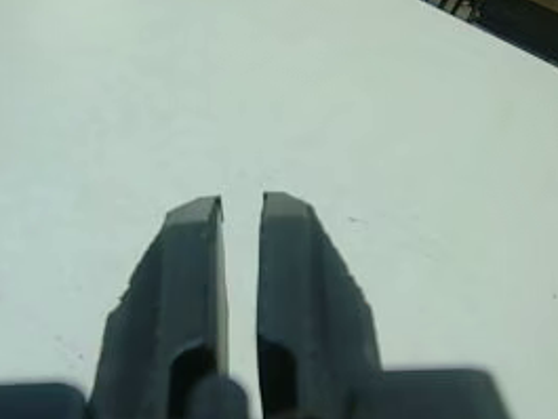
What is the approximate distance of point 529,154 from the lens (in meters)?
0.439

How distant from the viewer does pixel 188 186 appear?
0.869ft

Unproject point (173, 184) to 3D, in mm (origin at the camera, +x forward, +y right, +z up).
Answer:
(263, -45, 11)

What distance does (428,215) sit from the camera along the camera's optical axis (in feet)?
1.061

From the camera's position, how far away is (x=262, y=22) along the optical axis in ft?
1.461

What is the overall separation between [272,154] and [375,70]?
0.173 m

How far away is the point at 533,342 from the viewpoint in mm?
274

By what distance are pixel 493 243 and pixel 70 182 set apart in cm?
21.2

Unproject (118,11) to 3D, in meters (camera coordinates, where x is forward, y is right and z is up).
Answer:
(0.372, -0.096, 0.118)

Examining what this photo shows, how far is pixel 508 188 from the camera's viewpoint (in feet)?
1.265

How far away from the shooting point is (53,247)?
209 mm

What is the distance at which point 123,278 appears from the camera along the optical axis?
0.210m

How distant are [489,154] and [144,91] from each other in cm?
22.9

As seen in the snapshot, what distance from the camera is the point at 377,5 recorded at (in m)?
0.587

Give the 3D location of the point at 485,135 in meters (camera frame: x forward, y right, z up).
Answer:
(0.435, 0.139, 0.049)
